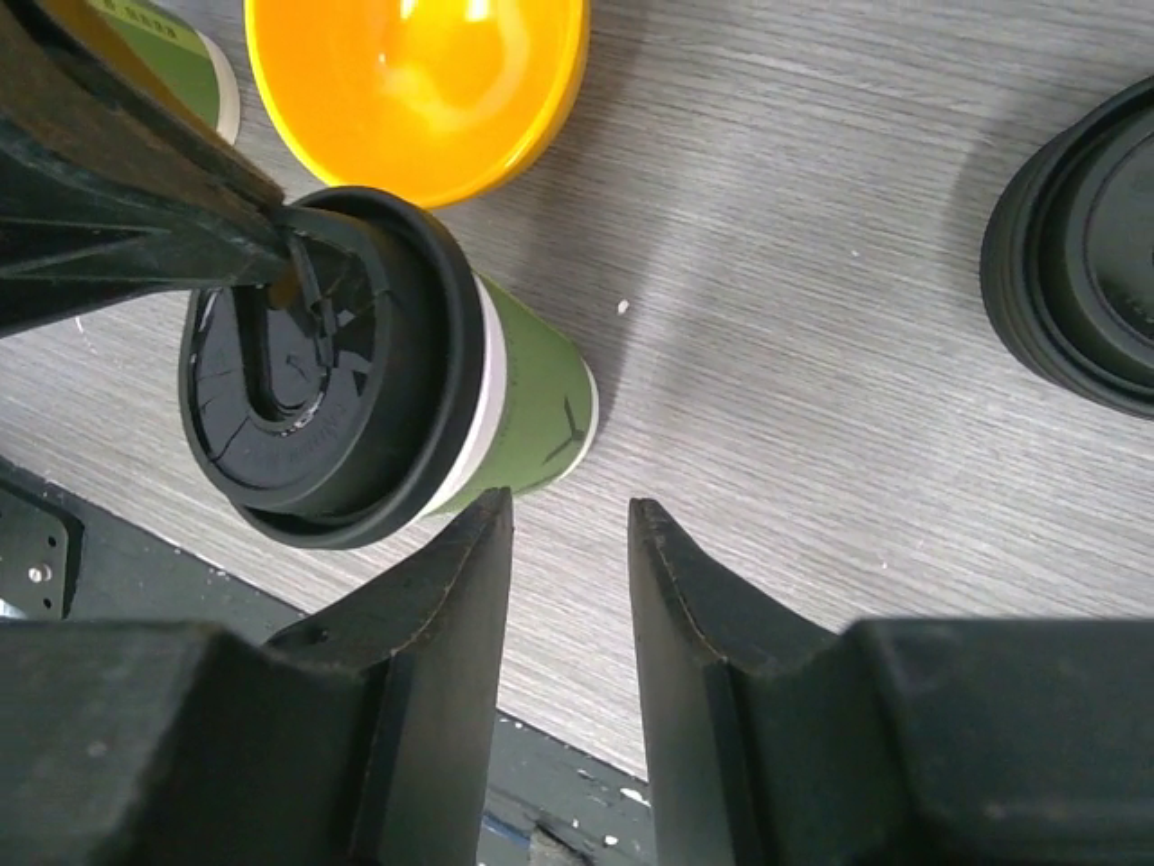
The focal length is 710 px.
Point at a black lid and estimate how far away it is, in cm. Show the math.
Location: (330, 388)
Edges: (220, 487), (462, 255)
Size in pixels = √((462 - 220)² + (487 - 255)²) = 335 px
Physical size ≈ 7.8 cm
Depth = focal length × physical size / size in pixels = 710 × 7.8 / 335 = 16.5 cm
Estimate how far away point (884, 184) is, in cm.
22.9
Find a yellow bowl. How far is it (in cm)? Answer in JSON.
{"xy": [426, 100], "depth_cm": 24.5}
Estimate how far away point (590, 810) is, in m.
0.317
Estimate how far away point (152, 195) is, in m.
0.117
